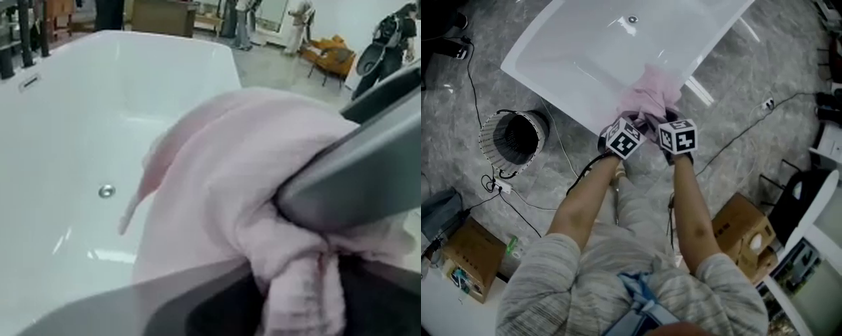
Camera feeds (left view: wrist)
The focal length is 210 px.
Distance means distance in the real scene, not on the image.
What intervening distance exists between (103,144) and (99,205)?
0.332 metres

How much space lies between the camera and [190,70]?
3.889 ft

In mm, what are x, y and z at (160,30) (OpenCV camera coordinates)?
(-495, -1146, 1722)

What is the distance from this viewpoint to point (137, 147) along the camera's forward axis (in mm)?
1125

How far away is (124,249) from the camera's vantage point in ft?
2.442

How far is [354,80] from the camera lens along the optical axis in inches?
120.80

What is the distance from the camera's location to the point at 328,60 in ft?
11.048

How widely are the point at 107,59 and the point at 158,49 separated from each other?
0.908 ft

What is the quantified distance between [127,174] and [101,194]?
0.144m

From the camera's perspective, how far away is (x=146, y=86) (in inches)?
48.66

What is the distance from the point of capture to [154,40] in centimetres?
113.2

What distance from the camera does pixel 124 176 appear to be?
985 mm

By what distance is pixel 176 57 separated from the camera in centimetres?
116.6

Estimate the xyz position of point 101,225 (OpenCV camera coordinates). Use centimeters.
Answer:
(-39.8, 20.5, 79.7)

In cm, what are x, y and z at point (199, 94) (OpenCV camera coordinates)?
(-7.8, -41.4, 122.4)
